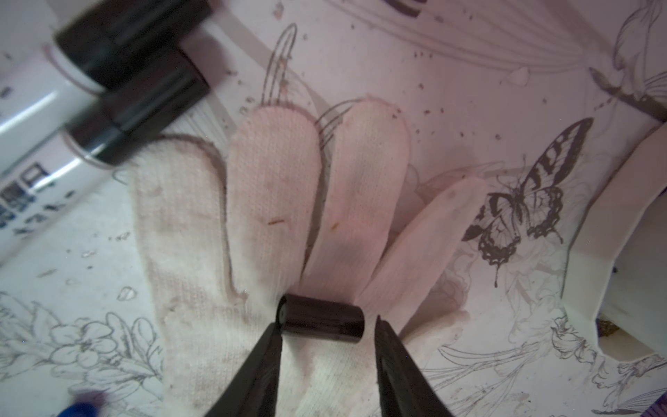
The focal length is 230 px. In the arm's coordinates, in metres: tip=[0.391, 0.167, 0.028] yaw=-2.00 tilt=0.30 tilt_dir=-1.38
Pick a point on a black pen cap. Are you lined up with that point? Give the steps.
Black pen cap: at (321, 323)
Spot straight below the gripper: (329, 338)
Offset right in the image ≈ -0.004 m
Offset up in the image ≈ 0.010 m
Image right, in the arm's axes = (cos(yaw), sin(yaw)) = (cos(-2.00), sin(-2.00)) = (-0.416, -0.909)
Image up, in the arm's axes = (-sin(yaw), cos(yaw)) = (0.909, -0.416)
Move = offset right · image right + offset up · image up = -0.004 · (-0.416, -0.909) + 0.010 · (0.909, -0.416) = (0.011, -0.001) m
Goal = tip + move = (0.391, 0.167) + (0.011, -0.001) = (0.402, 0.166) m
Length of the move = √(0.011² + (-0.001)²) = 0.011 m
Lined up (within 0.02 m)? 0.011 < 0.02, so yes
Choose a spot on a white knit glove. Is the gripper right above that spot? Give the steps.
White knit glove: at (253, 217)
Spot straight below the gripper: (329, 338)
Offset right in the image ≈ -0.027 m
Offset up in the image ≈ 0.046 m
Image right, in the arm's axes = (cos(yaw), sin(yaw)) = (cos(-2.00), sin(-2.00)) = (-0.416, -0.909)
Image up, in the arm's axes = (-sin(yaw), cos(yaw)) = (0.909, -0.416)
Move = offset right · image right + offset up · image up = -0.027 · (-0.416, -0.909) + 0.046 · (0.909, -0.416) = (0.053, 0.005) m
Goal = tip + move = (0.391, 0.167) + (0.053, 0.005) = (0.444, 0.172) m
Length of the move = √(0.053² + 0.005²) = 0.053 m
Lined up (within 0.02 m)? 0.053 ≥ 0.02, so no
